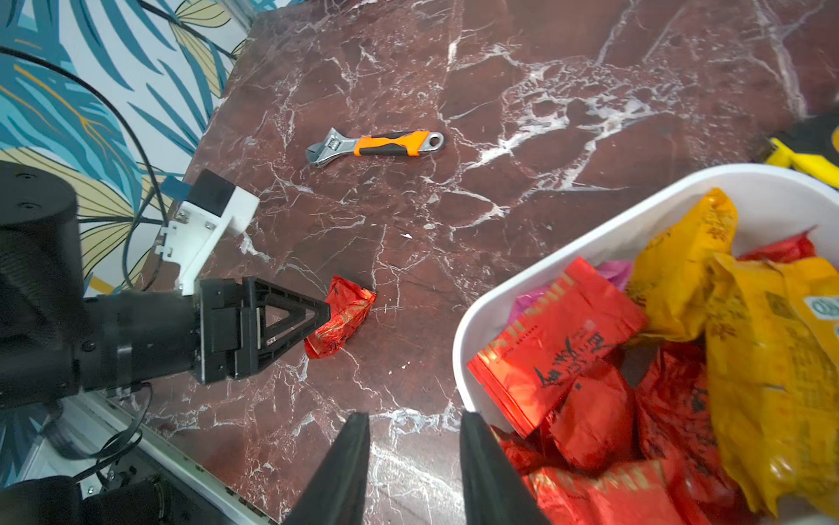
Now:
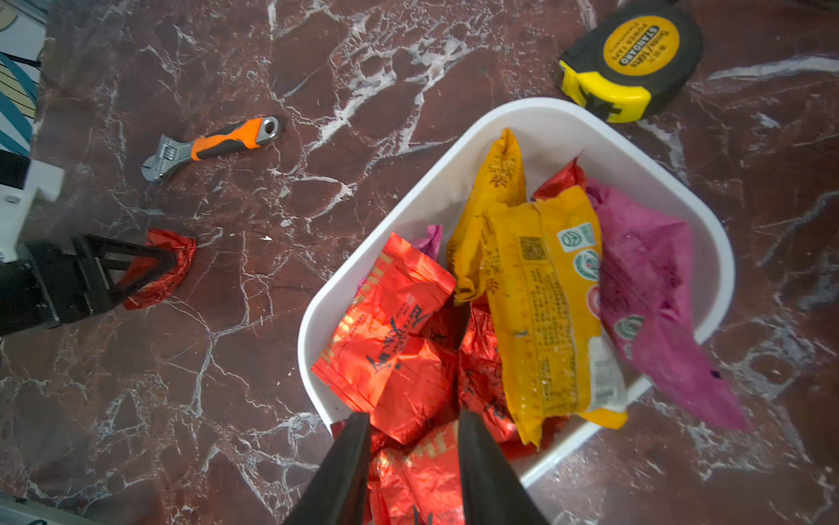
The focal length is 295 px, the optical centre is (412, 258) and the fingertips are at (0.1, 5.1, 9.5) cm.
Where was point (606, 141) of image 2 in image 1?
out of view
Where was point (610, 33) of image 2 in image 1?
[837, 124]
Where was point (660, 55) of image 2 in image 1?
out of view
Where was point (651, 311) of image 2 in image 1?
out of view
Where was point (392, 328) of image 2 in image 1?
[566, 348]
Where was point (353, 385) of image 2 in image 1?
[514, 393]
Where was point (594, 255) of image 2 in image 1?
out of view
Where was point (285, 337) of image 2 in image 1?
[406, 330]
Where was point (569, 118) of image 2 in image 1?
[806, 192]
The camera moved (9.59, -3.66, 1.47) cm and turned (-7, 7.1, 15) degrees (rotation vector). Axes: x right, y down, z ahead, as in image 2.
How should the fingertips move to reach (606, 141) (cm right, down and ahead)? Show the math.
In image 1: out of view, so can't triangulate
Depth by eye ≈ 16.7 cm
Right of the camera ≈ 11.0 cm
Down from the camera ≈ -6.2 cm
From the fingertips = (right, down, depth) - fingertips = (11.0, -6.2, 16.7) - (0.1, 5.1, 9.5) = (10.9, -11.3, 7.2) cm
Is that point where the fingertips would close? no
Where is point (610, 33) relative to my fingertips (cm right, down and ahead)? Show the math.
In image 1: (837, 124)
Lens distortion: small
With the camera's turn undone = (837, 124) rotated by (7, -7.1, -15) degrees = (722, 5)
Shift in x = 722 - 610 = 112 px
Pixels from centre = 722 - 412 = 310 px
Depth = (focal length · move right - pixels from centre · move ahead) / shift = (295 · 9.59 - 310 · 1.47) / 112 = (2829.05 - 455.7) / 112 = 2373.35 / 112 = 21.2 cm
Right of the camera ≈ 14.3 cm
Down from the camera ≈ -15.1 cm
From the fingertips = (right, down, depth) - fingertips = (14.3, -15.1, 21.2) - (0.1, 5.1, 9.5) = (14.2, -20.2, 11.7) cm
Is that point where the fingertips would close? no
